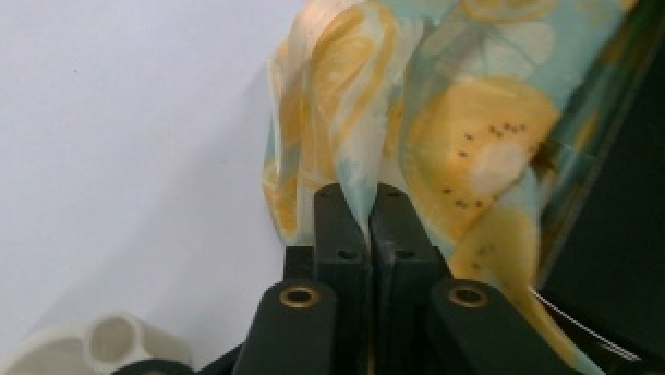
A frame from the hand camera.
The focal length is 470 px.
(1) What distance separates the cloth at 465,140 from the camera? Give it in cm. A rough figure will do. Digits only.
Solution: 13
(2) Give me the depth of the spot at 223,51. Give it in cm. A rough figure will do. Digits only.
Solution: 21
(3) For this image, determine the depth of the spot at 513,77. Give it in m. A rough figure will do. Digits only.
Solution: 0.14
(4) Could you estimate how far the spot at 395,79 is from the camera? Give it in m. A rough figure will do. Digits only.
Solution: 0.10
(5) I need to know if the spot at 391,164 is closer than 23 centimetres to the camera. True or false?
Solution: true
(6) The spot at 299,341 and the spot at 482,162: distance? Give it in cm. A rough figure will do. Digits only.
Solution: 9
